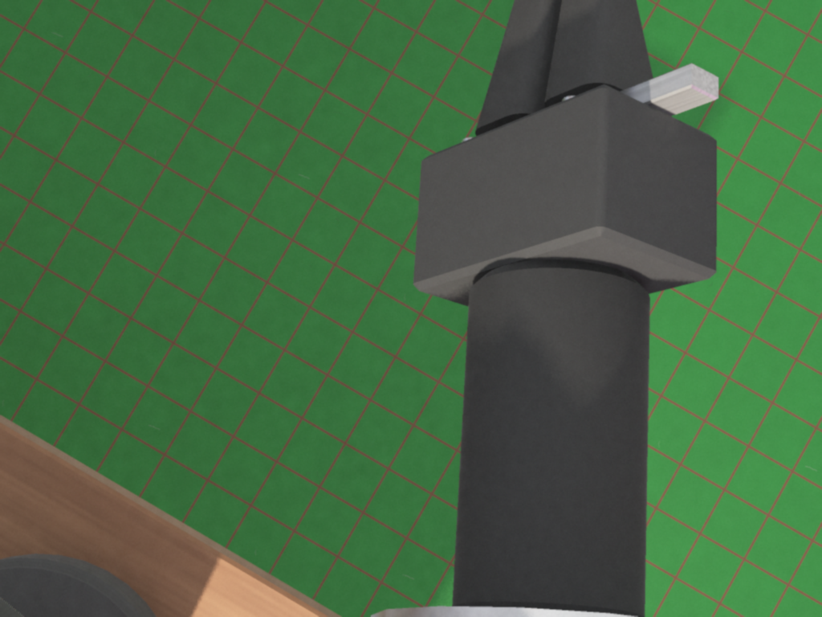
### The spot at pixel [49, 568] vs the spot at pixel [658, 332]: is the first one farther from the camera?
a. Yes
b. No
b

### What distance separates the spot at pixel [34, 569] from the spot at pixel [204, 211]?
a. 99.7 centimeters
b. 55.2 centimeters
a

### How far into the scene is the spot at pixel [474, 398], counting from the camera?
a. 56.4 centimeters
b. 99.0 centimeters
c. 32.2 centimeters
c

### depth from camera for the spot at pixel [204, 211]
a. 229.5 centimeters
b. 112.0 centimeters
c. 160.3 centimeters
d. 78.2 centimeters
c

